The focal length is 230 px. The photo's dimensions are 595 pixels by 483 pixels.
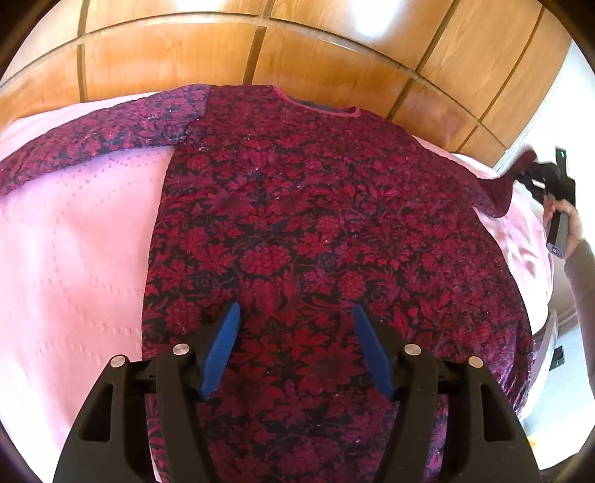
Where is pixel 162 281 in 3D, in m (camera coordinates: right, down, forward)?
(-0.069, 0.017, 0.103)

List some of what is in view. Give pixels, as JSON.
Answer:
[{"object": "pale pink quilted bedspread", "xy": [74, 260]}, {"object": "glossy wooden wardrobe", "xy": [223, 45]}]

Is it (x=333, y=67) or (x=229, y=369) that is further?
(x=333, y=67)

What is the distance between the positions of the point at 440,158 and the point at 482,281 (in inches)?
9.46

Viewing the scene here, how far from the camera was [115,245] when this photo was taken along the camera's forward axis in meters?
0.12

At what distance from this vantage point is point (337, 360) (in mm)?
108

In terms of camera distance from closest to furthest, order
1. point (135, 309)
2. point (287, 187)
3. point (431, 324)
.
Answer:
point (135, 309) → point (431, 324) → point (287, 187)

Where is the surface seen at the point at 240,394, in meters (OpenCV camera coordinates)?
(-0.027, 0.069, 0.091)

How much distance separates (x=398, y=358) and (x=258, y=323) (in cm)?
6.9

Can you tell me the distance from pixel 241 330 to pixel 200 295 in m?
0.03

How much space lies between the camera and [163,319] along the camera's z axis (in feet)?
0.31

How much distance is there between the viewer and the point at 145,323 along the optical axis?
90 millimetres

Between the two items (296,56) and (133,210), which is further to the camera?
(296,56)

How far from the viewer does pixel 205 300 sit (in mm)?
106

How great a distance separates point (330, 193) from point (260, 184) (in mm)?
54

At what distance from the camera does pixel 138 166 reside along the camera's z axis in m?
0.16

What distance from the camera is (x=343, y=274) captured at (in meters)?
0.14

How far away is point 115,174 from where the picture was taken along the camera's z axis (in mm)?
147
